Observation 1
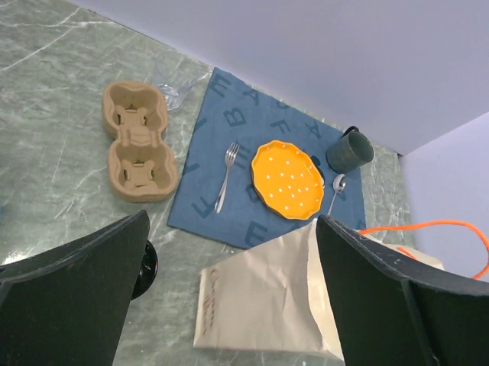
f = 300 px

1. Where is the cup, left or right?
Right
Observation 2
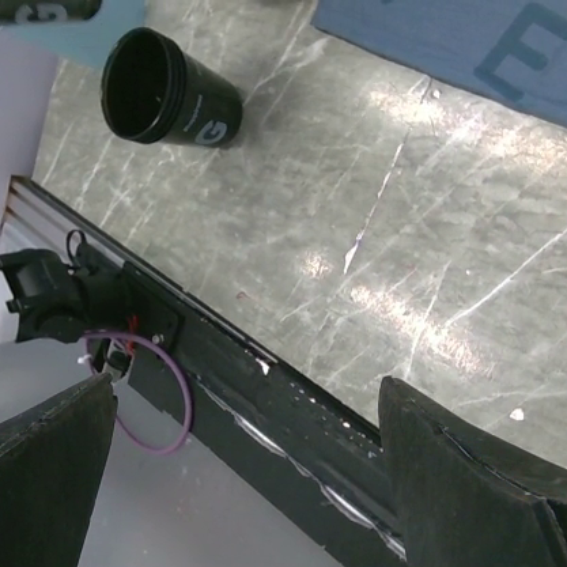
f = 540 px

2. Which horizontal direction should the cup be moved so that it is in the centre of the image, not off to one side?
Right
